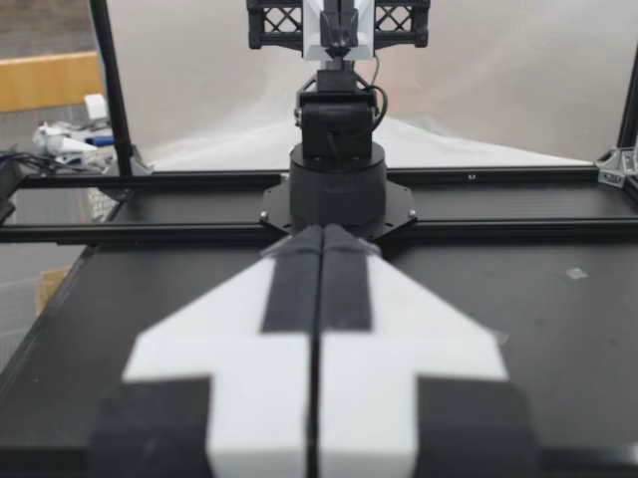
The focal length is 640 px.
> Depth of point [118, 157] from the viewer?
~94.8 centimeters.
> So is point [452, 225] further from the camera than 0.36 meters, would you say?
Yes.
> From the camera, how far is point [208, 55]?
~97.4 centimeters.
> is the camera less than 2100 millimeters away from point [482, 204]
Yes.
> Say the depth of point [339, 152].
~76.1 centimeters.
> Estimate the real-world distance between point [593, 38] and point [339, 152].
~49.0 centimeters.
